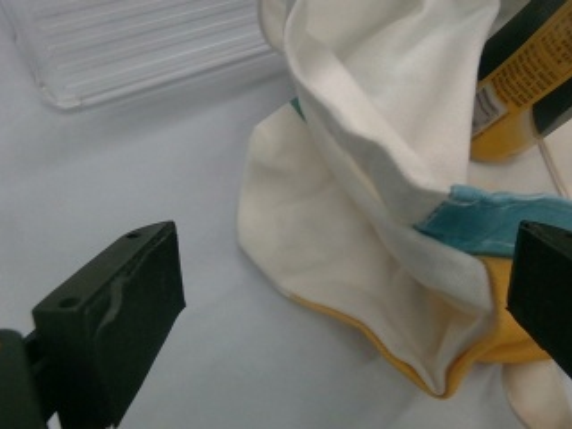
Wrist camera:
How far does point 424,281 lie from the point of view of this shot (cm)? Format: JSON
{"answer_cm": 12.8}
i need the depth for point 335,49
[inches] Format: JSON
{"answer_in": 6.5}
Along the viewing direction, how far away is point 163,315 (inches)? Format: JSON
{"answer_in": 3.4}
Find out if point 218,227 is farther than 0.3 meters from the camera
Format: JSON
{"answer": false}
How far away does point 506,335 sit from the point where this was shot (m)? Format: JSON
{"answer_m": 0.112}
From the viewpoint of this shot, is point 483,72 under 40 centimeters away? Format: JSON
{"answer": true}
